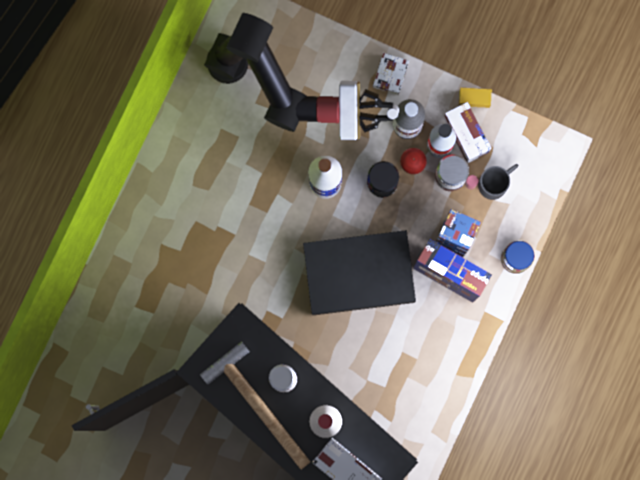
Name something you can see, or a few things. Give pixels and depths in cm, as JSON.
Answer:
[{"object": "box", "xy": [467, 132], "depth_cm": 432.3}, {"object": "mug", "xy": [495, 182], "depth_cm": 438.1}]

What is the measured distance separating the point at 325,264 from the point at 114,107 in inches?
44.25

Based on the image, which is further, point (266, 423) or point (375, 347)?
point (375, 347)

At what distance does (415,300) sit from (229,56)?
28.35 inches

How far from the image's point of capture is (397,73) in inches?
172.64

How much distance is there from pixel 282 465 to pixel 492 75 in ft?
5.71

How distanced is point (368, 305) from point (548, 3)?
1322mm

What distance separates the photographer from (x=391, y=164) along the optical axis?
428.2 centimetres

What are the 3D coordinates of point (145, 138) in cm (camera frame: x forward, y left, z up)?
(439.8, 42.0, 24.4)

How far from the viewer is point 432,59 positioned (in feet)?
16.95

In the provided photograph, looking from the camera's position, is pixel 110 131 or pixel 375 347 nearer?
pixel 110 131

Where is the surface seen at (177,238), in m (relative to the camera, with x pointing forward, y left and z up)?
(4.377, 0.341, 0.004)

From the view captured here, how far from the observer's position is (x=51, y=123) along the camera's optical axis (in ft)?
16.91

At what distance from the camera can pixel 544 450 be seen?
505.0cm

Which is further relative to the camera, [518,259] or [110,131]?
[518,259]

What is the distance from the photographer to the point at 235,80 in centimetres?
439.1

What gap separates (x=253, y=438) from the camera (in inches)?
149.96

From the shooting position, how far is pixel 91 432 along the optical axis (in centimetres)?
433.0
